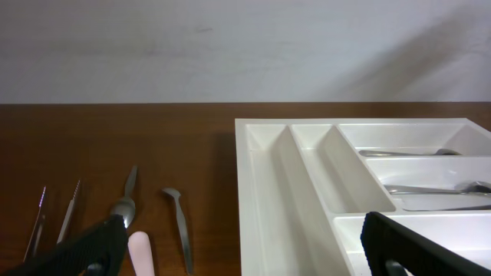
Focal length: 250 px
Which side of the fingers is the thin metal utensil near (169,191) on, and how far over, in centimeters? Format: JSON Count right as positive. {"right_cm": -10.6}
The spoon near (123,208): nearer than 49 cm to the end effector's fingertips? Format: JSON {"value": true}
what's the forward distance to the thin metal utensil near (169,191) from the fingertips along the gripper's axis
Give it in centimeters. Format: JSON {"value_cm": 20.7}
